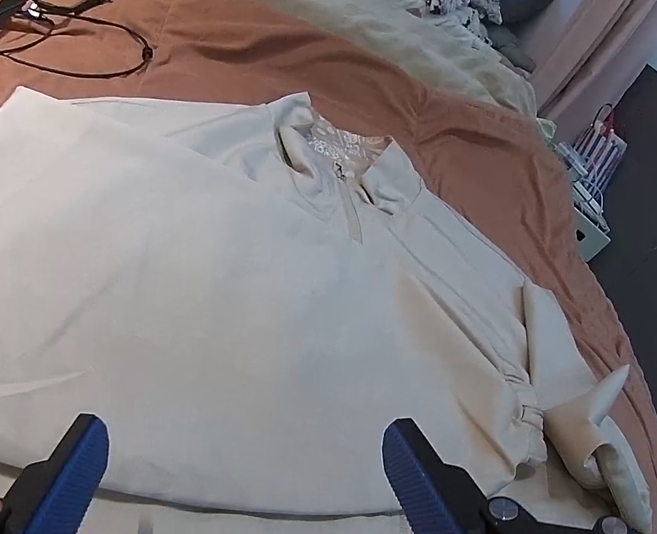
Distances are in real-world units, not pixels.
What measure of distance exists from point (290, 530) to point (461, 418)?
0.17m

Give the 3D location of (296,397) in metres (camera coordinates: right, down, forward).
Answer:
(-0.017, 0.073, 0.233)

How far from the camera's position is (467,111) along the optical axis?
700 millimetres

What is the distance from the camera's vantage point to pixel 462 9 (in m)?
1.45

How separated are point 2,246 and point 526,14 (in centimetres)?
226.2

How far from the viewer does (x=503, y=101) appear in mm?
918

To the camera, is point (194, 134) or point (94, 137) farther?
point (194, 134)

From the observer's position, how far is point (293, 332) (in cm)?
26.4

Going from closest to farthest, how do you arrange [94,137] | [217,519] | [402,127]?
[217,519] < [94,137] < [402,127]

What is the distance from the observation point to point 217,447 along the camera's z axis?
188 millimetres

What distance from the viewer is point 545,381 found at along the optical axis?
0.39m

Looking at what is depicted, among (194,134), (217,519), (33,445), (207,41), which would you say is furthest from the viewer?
(207,41)

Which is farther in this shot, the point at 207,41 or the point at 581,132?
the point at 581,132

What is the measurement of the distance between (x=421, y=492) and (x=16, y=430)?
0.16 metres

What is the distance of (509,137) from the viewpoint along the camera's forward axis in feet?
2.43

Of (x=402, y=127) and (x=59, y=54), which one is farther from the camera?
(x=402, y=127)

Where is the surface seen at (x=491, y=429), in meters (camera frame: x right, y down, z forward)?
(0.124, 0.112, 0.282)

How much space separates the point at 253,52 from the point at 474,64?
651 mm

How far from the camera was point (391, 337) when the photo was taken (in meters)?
0.31

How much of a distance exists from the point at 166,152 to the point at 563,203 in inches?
29.82

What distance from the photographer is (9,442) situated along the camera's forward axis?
13.1 cm

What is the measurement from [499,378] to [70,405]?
0.999ft

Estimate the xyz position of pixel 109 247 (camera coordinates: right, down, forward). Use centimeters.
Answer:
(-12.8, -1.3, 23.0)
